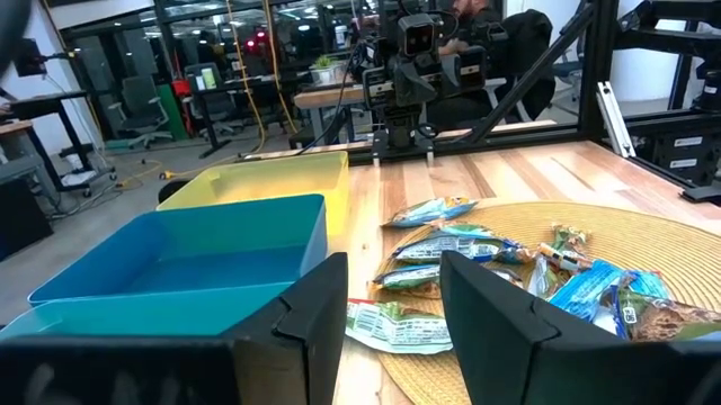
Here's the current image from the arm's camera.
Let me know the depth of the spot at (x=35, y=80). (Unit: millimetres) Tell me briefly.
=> Close to 3783 millimetres.
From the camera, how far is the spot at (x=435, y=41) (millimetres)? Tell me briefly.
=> The spot at (x=435, y=41) sits about 534 millimetres away.
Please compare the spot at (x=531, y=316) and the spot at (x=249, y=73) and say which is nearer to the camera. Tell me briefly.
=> The spot at (x=531, y=316), it seems.
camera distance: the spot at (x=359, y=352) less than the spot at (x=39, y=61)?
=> yes
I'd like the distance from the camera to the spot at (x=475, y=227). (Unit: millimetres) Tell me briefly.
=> It's about 417 millimetres away.
